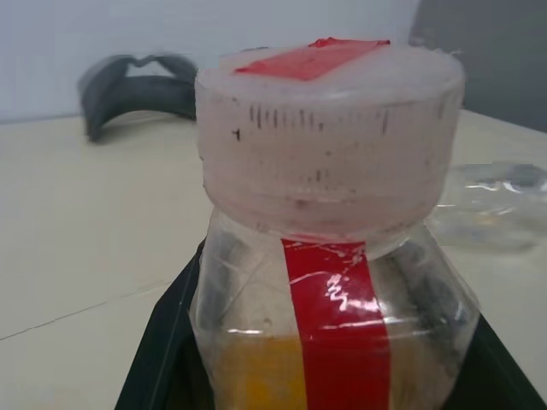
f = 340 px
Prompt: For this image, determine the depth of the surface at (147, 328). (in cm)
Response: 6.4 centimeters.

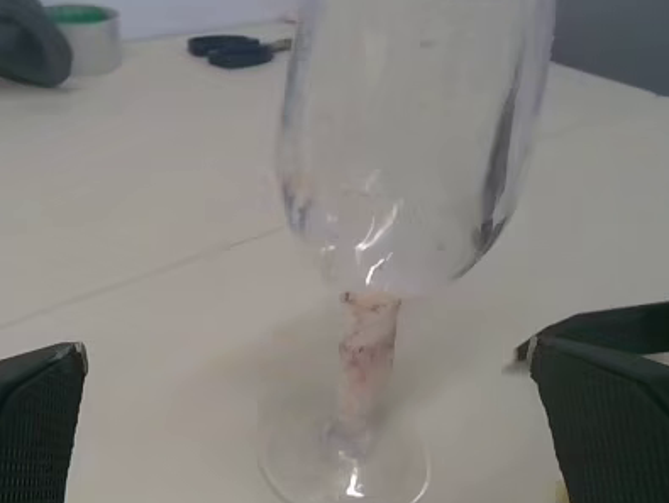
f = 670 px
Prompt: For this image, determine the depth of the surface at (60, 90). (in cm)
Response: 54.5 centimeters.

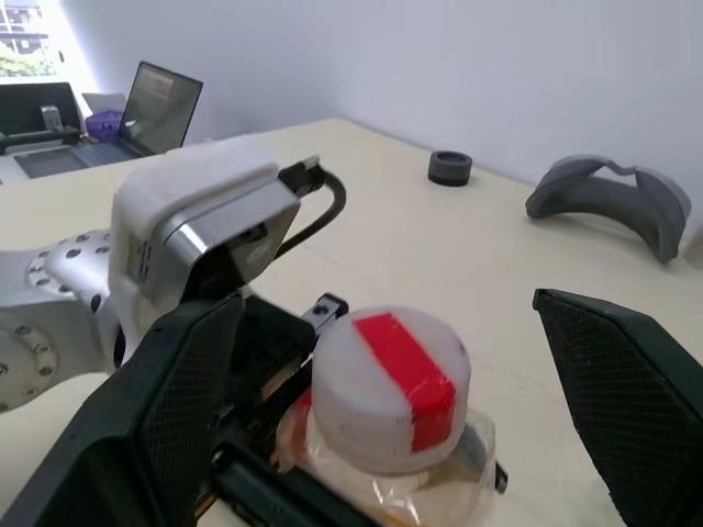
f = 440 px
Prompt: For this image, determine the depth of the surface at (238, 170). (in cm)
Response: 12.4 centimeters.

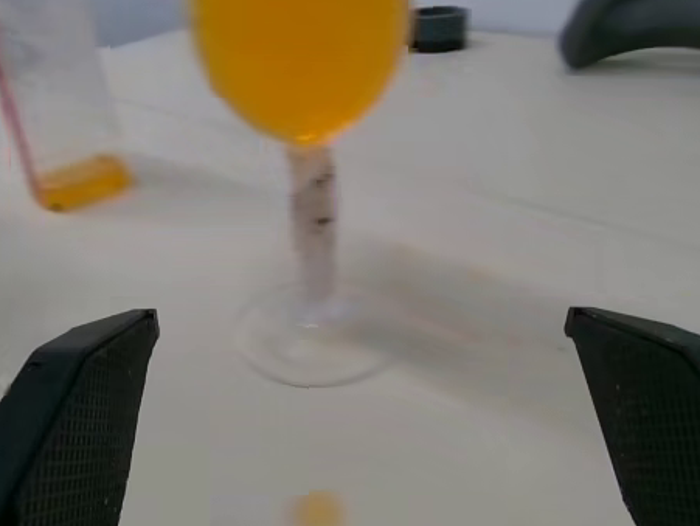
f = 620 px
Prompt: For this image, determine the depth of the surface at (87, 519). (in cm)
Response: 6.9 centimeters.

